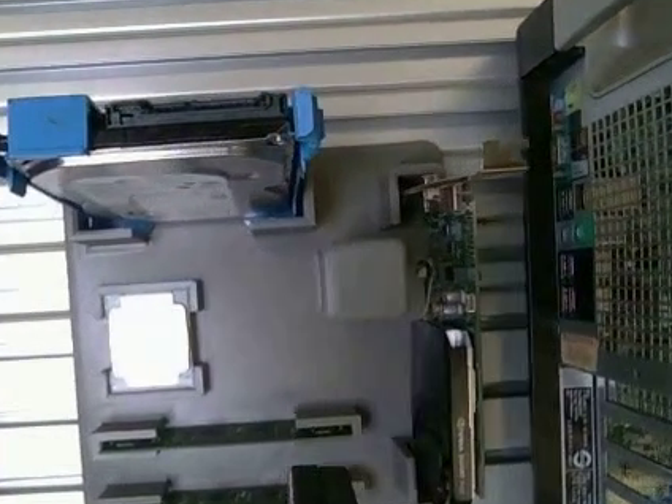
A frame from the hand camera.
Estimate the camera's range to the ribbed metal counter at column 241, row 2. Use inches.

Close to 15 in.

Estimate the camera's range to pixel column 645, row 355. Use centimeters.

The depth is 28 cm.

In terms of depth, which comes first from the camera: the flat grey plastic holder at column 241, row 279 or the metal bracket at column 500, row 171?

The metal bracket, by the look of it.

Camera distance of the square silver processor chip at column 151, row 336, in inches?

The square silver processor chip at column 151, row 336 sits about 13 in away.

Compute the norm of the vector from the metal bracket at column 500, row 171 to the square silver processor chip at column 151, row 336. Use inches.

Around 8 in, point to point.

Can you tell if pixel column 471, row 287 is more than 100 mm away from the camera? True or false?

True.

